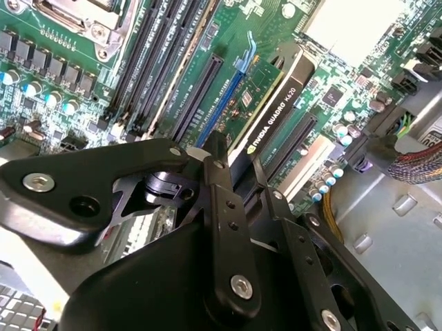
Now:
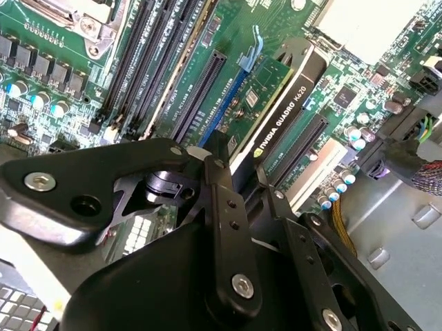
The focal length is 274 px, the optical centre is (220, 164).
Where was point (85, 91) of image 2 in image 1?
[94, 91]
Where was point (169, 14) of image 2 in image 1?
[171, 21]
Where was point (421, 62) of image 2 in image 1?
[401, 65]
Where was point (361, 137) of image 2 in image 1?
[348, 134]
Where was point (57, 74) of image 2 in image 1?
[69, 75]
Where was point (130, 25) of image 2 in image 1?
[136, 31]
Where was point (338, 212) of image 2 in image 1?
[327, 204]
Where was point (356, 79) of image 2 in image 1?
[342, 80]
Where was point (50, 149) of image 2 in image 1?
[62, 145]
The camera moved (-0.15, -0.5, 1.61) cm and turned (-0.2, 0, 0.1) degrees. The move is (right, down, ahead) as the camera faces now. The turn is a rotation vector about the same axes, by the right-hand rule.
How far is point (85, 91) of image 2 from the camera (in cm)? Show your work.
Same point in image 1: (94, 91)
Lens distortion: small
Without the rotation = (94, 91) rotated by (0.2, 0, -0.1) degrees = (94, 90)
Shift in x = 94 - 85 = 9 px, too small to triangulate
Depth ≈ 17.5 cm
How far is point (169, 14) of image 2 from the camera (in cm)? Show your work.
Same point in image 1: (171, 21)
Lens distortion: small
Without the rotation = (171, 21) rotated by (0.2, 0, -0.1) degrees = (171, 20)
Shift in y = 20 - 14 = 6 px, too small to triangulate
Depth ≈ 15.5 cm
